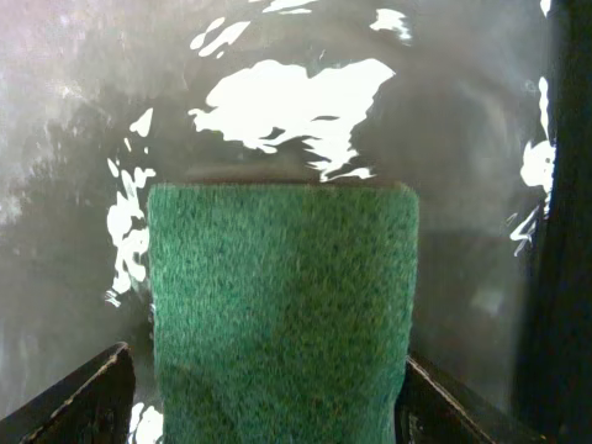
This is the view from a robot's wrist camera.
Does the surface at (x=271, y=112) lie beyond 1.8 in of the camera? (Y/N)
Y
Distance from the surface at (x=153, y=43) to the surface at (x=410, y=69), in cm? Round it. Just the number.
7
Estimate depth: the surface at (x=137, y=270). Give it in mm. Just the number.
108
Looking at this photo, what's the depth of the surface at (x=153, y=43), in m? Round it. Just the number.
0.10
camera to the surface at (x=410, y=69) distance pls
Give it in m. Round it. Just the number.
0.11
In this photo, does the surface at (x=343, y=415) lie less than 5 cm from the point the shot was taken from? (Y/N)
N
